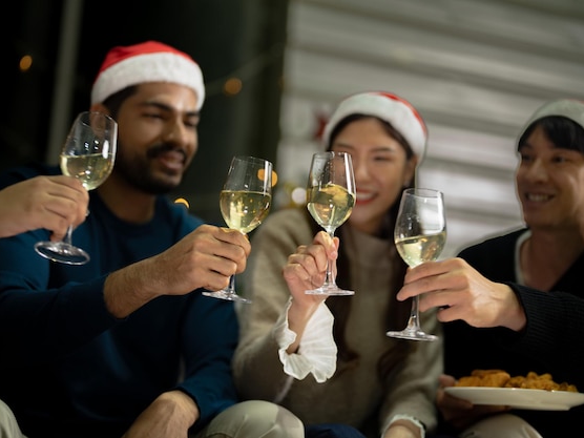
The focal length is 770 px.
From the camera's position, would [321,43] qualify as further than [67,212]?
Yes

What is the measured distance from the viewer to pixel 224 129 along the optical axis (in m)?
3.38

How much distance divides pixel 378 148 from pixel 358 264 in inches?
13.1

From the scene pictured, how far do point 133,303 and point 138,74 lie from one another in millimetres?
892

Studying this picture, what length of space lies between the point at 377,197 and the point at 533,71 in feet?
8.86

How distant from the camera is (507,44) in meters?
4.48

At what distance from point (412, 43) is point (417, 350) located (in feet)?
8.71

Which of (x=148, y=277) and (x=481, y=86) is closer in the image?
(x=148, y=277)

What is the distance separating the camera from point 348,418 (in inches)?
79.8

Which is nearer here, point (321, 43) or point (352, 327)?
point (352, 327)

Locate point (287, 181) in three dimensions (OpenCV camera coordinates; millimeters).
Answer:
(-24, -188, 3832)

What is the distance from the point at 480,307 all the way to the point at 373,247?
0.67m

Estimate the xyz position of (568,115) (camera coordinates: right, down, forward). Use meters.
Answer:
(0.80, -0.30, 2.24)

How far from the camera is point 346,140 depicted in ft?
7.26

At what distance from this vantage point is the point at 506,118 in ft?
14.5

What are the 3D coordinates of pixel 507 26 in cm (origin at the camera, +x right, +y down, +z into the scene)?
(126, -112, 450)

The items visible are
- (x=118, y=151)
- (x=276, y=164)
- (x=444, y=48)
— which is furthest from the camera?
(x=444, y=48)

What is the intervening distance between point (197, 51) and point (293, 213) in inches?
54.9

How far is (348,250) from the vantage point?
2.19 m

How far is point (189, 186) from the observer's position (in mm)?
3257

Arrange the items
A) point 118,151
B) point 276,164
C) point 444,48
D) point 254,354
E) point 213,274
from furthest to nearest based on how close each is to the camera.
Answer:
1. point 444,48
2. point 276,164
3. point 118,151
4. point 254,354
5. point 213,274

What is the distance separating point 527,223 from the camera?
7.36 ft

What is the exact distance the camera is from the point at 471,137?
4388 mm
